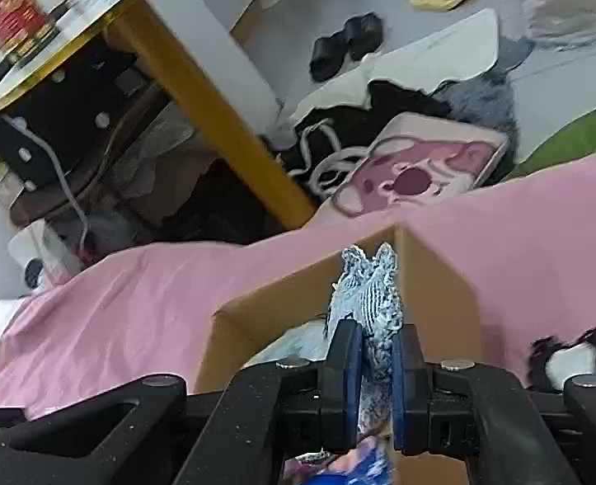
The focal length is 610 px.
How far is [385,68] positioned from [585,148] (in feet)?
2.507

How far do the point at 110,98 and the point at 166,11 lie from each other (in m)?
0.351

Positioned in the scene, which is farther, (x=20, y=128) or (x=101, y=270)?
(x=20, y=128)

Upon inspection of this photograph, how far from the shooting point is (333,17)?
2.268 meters

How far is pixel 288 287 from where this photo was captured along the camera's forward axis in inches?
14.94

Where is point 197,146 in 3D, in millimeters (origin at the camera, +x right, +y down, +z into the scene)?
(-279, -259, 1666)

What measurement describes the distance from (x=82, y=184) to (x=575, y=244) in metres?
1.159

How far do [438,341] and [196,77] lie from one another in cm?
86.1

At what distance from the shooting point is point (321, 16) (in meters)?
2.349

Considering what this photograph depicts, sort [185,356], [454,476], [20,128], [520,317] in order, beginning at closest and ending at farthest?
[454,476]
[520,317]
[185,356]
[20,128]

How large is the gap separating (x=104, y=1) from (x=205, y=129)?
358 mm

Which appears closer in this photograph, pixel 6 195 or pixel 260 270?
pixel 260 270

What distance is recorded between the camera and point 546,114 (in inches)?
45.60

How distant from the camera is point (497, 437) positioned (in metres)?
0.075

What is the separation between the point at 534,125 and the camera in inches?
45.76

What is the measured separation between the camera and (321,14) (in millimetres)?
2369

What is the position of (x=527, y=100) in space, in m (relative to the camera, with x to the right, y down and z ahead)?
(0.486, -0.300, 1.220)

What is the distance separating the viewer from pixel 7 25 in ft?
2.800

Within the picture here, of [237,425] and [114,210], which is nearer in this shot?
[237,425]

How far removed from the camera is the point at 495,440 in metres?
0.075

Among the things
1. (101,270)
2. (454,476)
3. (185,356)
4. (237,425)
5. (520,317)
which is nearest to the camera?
(237,425)

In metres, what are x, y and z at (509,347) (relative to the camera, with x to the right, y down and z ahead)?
(0.125, 0.065, 0.351)

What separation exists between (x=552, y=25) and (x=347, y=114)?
509mm
